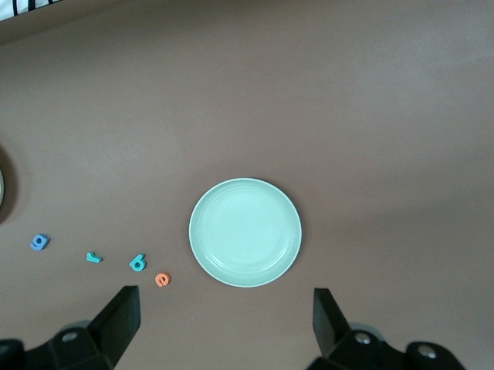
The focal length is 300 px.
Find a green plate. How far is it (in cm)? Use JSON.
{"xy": [244, 227], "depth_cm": 54.5}
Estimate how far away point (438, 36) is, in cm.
49.1
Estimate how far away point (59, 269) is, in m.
0.58
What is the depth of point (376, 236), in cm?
53.5
